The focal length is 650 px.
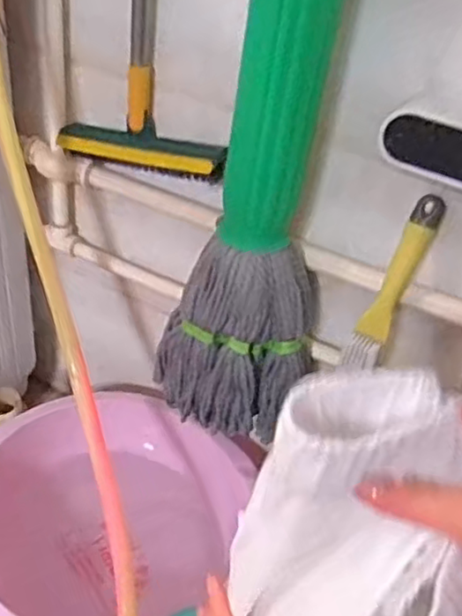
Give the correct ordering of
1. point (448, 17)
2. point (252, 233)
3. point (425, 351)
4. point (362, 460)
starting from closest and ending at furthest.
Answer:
point (362, 460) < point (448, 17) < point (252, 233) < point (425, 351)

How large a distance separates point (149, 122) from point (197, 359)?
0.272 metres

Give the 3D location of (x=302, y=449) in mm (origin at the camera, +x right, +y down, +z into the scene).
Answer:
(29, 58, 265)

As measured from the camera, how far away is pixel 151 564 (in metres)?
0.868

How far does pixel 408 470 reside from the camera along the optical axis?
291mm

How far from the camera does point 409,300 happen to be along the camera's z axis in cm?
68.6

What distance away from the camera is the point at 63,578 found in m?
0.853

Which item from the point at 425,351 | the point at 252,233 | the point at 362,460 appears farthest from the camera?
the point at 425,351

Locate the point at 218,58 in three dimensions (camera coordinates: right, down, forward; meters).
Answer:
(-0.015, -0.252, 0.692)

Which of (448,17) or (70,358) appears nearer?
(448,17)

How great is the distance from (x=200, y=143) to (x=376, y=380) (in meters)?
0.510

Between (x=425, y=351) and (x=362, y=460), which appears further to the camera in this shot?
(x=425, y=351)

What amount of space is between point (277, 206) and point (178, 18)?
224 millimetres

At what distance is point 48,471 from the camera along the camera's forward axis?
89.3 cm

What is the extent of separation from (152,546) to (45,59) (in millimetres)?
643

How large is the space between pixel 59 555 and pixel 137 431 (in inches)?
8.25

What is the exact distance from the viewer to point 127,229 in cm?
87.1

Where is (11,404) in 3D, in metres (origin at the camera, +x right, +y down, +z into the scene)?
(-0.311, 0.137, 0.885)

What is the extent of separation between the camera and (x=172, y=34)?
0.695 meters

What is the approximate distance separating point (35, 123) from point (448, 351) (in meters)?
0.561

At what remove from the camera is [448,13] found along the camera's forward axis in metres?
0.577

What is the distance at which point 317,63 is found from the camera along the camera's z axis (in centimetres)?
56.1
